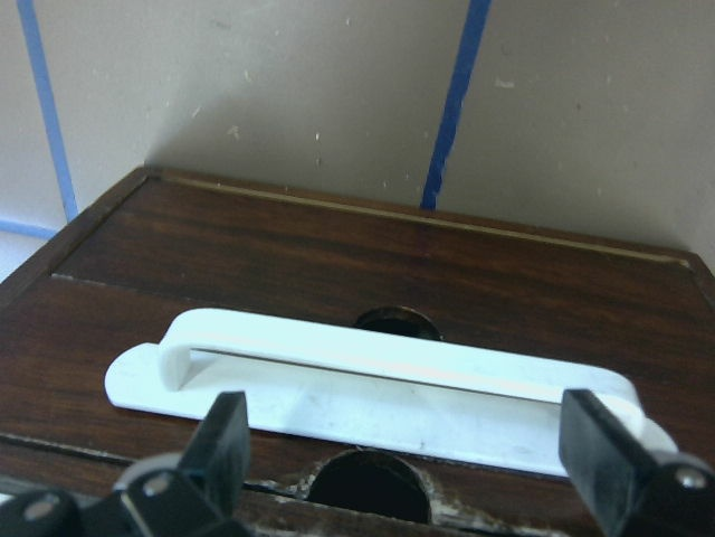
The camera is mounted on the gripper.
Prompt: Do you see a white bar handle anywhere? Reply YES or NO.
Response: YES

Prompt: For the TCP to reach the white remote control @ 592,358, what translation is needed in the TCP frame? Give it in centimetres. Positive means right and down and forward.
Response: Not in this picture

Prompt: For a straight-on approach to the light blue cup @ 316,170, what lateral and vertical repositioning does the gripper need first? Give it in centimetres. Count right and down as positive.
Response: No light blue cup visible

